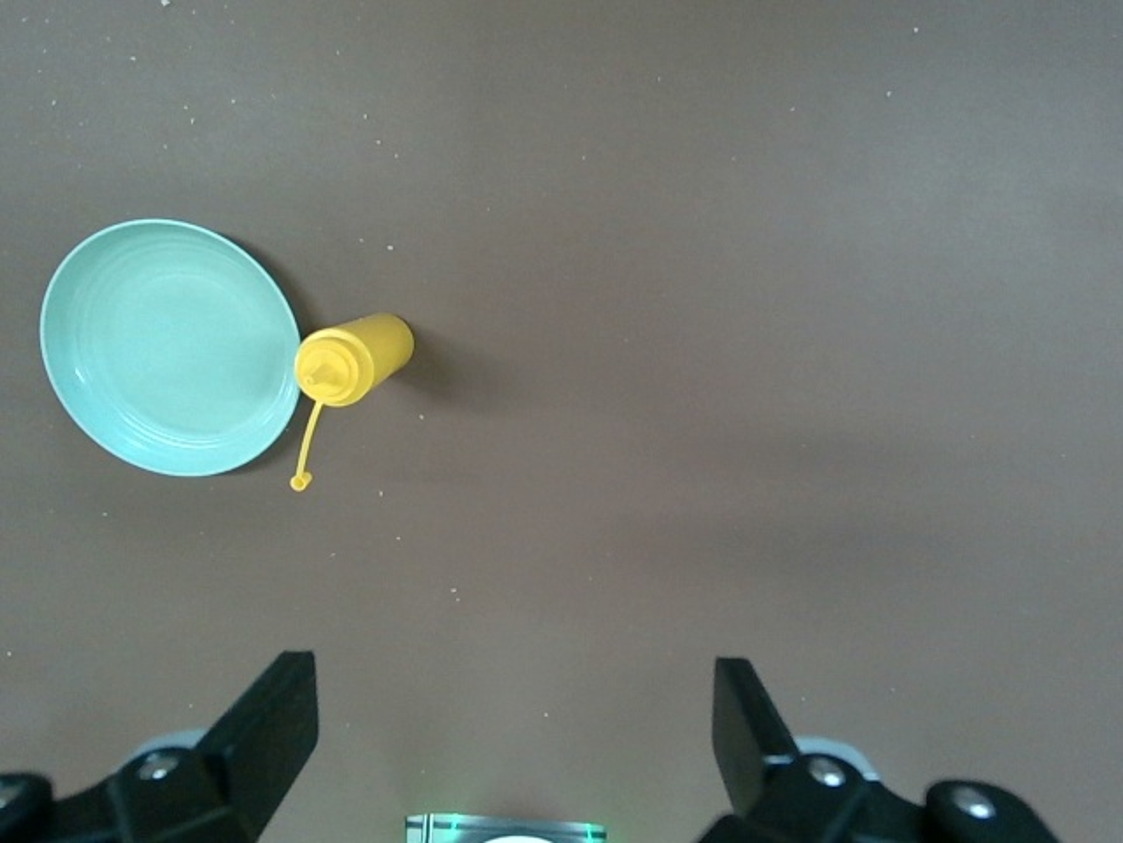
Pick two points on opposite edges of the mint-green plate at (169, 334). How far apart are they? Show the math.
True size ≈ 19.7 cm
Opposite edges: (170, 220), (170, 473)
Apparent size = 473 − 220 = 253 px
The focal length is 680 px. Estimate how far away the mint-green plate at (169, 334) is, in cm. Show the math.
Depth = focal length × true size ÷ apparent size = 680 × 19.7 ÷ 253 = 52.9 cm
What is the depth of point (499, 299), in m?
0.535
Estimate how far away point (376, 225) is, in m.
0.520
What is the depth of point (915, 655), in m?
0.621
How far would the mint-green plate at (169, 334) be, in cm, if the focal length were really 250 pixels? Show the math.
Depth = focal length × true size ÷ apparent size = 250 × 19.7 ÷ 253 = 19.5 cm
